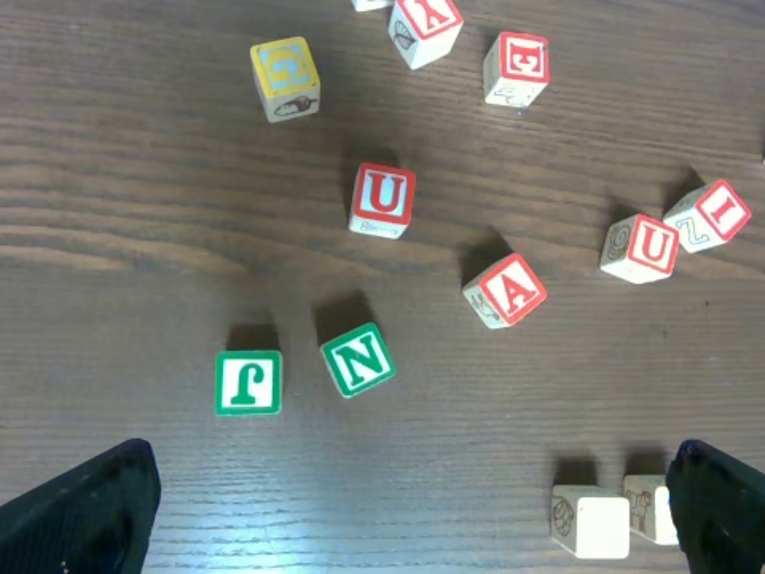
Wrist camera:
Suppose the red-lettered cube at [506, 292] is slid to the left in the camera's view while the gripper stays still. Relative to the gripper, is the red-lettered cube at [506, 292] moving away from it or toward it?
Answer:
Toward it.
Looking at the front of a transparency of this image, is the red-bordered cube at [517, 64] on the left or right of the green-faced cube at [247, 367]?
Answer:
Right.
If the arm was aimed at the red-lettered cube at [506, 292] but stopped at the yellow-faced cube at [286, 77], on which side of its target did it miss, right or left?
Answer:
Left.
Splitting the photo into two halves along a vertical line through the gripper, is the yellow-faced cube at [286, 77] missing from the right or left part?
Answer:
Right.
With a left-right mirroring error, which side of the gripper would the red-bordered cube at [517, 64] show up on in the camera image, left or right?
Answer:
Left.
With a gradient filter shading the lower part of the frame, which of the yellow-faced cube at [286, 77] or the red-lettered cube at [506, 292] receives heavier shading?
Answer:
The red-lettered cube.
